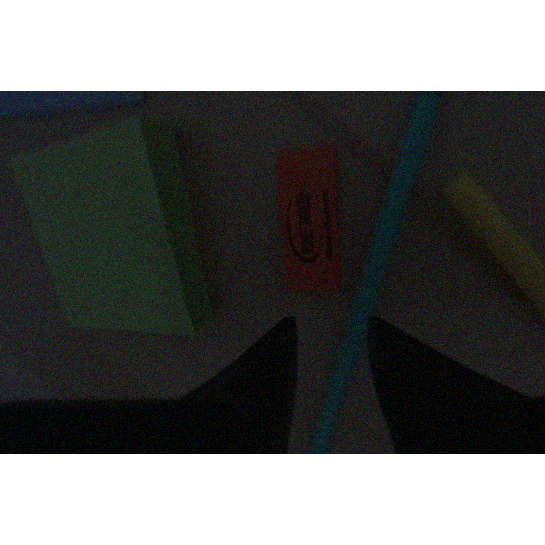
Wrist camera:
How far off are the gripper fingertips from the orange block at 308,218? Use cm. 4.0
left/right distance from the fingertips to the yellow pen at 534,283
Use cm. right 6.1
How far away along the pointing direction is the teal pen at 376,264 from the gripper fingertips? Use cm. 1.1
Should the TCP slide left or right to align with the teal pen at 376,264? right
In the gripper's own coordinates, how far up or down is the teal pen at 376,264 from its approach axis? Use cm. up 2.0
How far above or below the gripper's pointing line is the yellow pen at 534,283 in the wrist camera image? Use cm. up 1.9
